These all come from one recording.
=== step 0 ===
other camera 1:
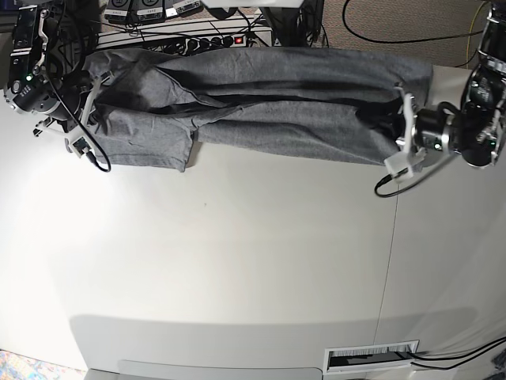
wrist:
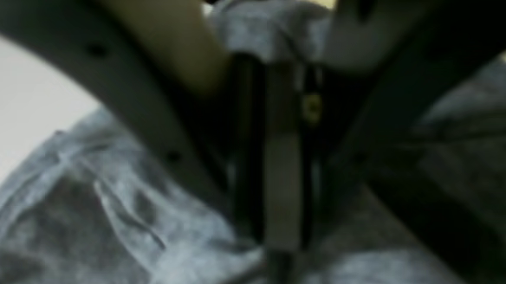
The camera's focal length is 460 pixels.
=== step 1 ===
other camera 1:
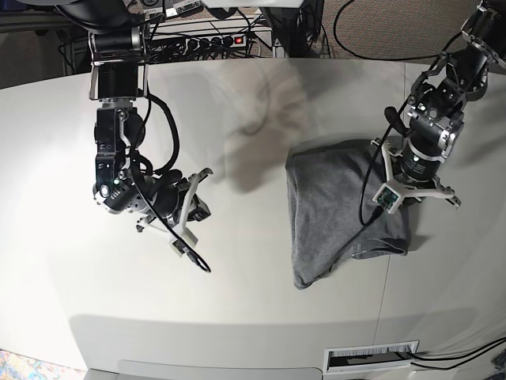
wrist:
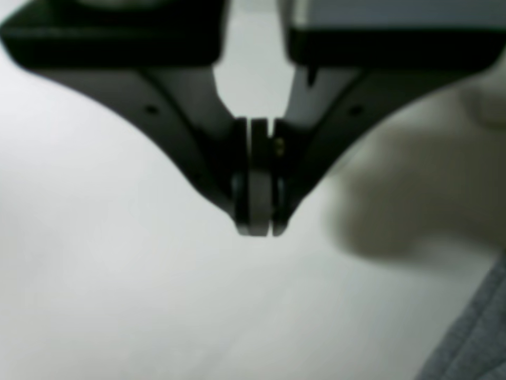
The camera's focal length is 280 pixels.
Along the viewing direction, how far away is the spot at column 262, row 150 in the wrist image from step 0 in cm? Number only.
10.1
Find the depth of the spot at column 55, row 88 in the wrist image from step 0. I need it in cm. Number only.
22.6
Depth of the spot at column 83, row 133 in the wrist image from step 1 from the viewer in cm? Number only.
17.1
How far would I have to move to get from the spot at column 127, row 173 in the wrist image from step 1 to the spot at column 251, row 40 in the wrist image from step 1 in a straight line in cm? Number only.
11.1
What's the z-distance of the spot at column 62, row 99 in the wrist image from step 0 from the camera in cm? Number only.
22.3
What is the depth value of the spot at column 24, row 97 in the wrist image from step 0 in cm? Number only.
22.7
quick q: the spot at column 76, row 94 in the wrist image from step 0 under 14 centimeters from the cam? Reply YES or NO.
NO
